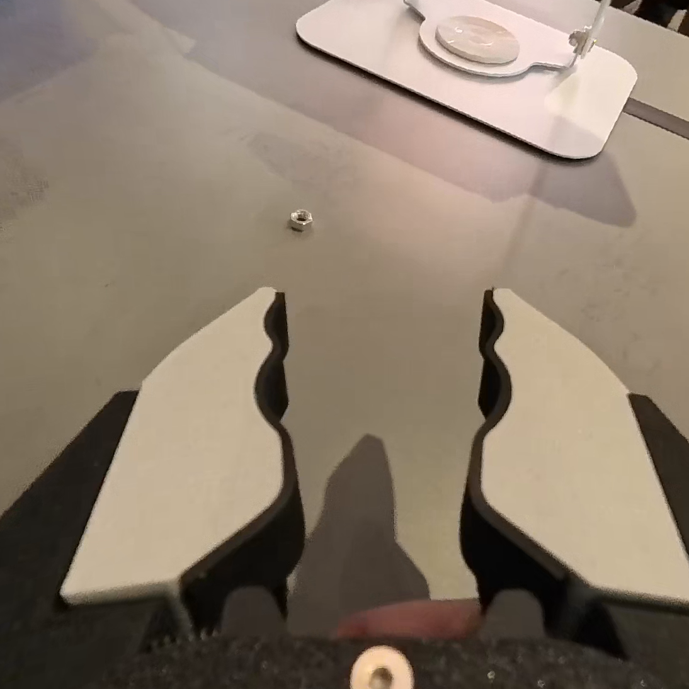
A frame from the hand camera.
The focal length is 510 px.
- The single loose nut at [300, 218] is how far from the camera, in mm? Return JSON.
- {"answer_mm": 250}
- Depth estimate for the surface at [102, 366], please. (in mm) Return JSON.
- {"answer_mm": 198}
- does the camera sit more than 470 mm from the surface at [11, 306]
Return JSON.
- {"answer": false}
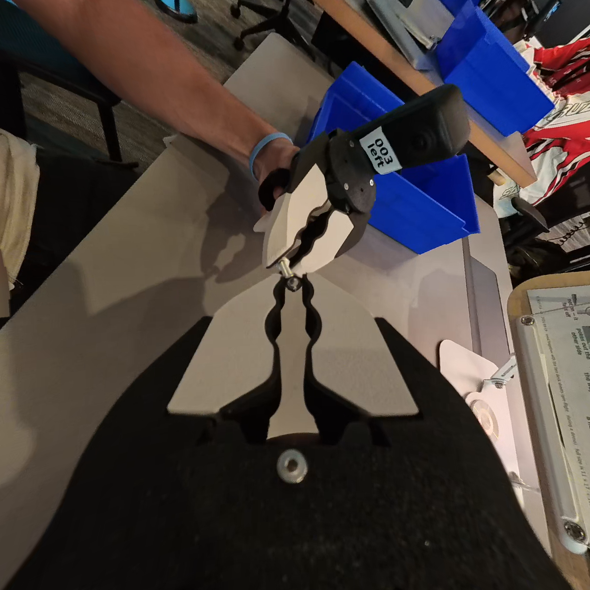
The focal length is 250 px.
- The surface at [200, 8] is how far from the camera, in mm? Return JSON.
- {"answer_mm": 1607}
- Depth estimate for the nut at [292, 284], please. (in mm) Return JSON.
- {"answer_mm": 155}
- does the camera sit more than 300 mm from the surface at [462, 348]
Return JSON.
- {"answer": true}
